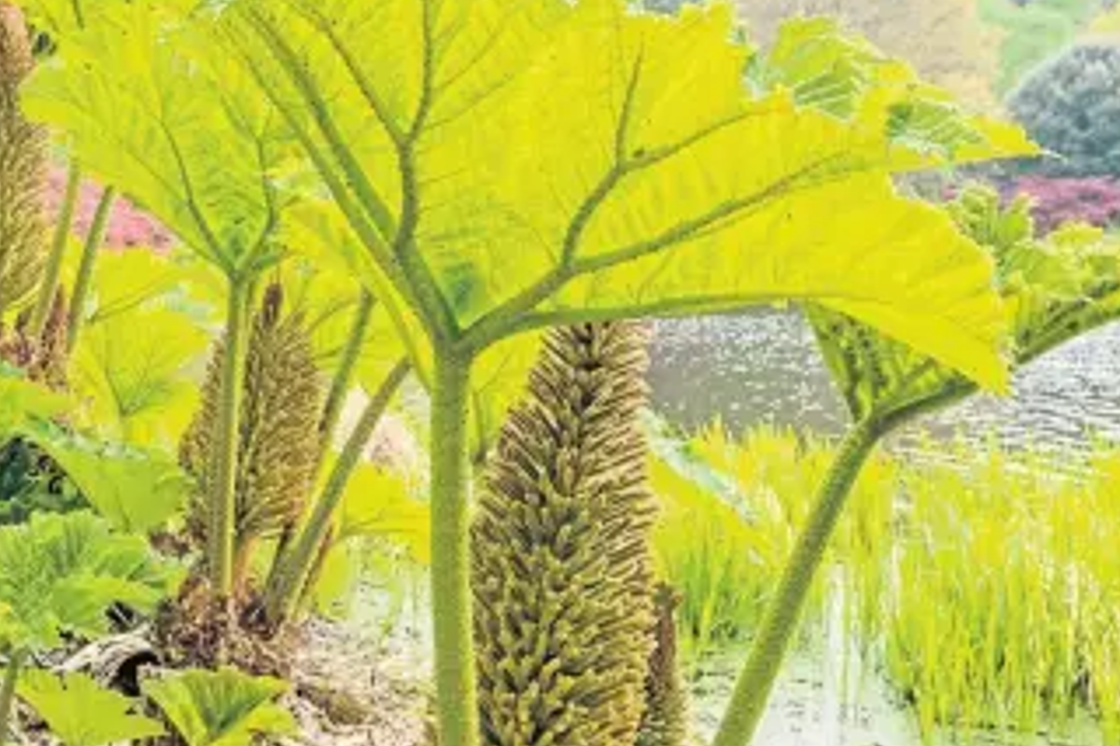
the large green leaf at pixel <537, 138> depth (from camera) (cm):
266
